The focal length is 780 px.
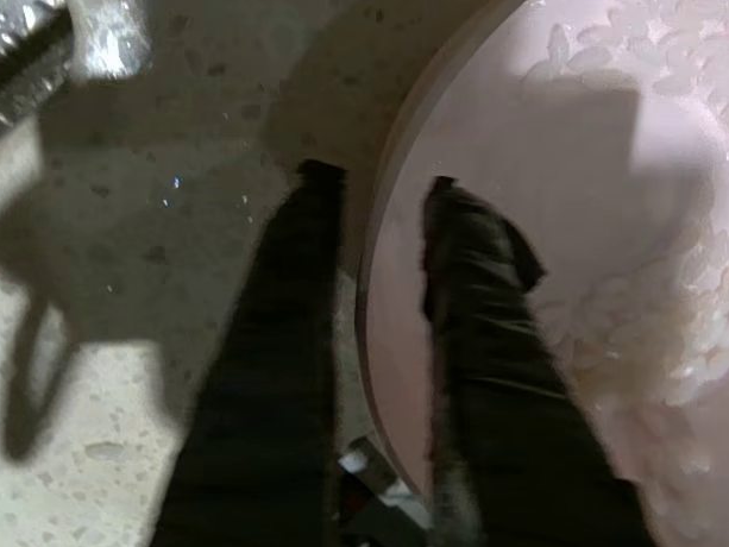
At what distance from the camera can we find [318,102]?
6.65 inches

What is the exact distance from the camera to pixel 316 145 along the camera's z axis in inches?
6.80

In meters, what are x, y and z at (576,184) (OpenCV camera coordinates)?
(0.048, -0.020, 0.182)

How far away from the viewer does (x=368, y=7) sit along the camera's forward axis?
163 mm

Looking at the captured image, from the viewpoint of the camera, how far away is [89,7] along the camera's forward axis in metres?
0.154

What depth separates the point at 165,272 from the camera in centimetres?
18.1

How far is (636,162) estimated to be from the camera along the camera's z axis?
183mm

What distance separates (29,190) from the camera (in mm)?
166

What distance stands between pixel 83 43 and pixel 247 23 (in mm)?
34

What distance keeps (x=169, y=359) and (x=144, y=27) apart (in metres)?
0.079

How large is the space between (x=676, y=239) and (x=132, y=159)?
0.420ft

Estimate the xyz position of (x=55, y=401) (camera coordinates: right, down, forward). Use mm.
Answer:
(-77, 32, 189)

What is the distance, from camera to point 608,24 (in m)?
0.167

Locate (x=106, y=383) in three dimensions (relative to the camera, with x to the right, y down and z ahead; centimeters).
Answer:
(-6.4, 2.7, 19.0)

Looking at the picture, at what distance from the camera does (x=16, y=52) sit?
0.155 meters

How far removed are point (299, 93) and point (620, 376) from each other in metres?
0.103

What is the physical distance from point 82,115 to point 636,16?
0.389ft

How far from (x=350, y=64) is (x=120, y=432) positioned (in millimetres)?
108
